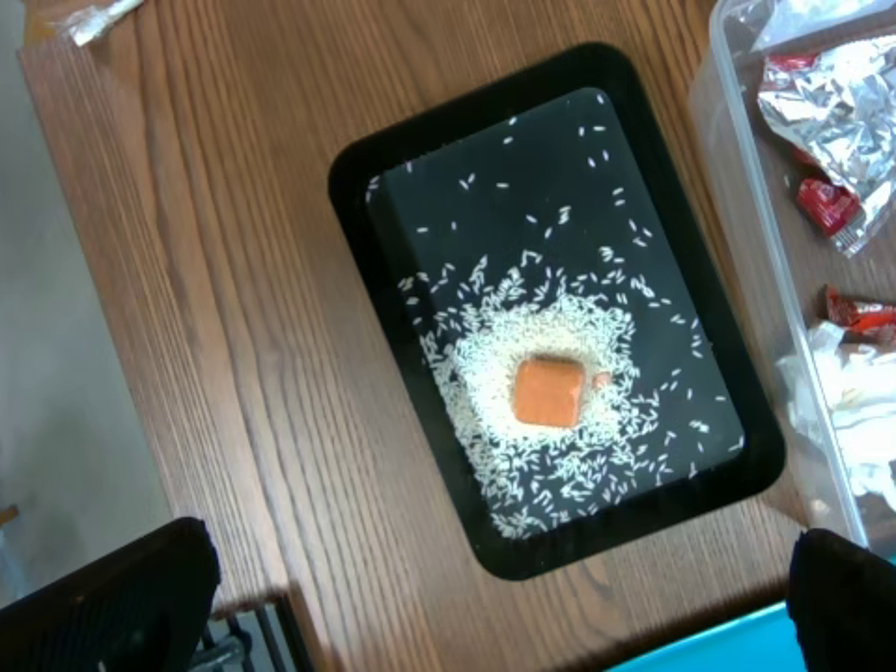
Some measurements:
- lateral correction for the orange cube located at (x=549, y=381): right
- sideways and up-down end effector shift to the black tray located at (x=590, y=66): right 53 mm, then up 59 mm
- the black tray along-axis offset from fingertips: 331 mm
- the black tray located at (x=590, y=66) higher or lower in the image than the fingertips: higher
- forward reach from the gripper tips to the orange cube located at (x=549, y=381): 237 mm
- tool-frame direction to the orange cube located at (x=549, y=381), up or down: down
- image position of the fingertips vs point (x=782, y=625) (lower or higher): higher
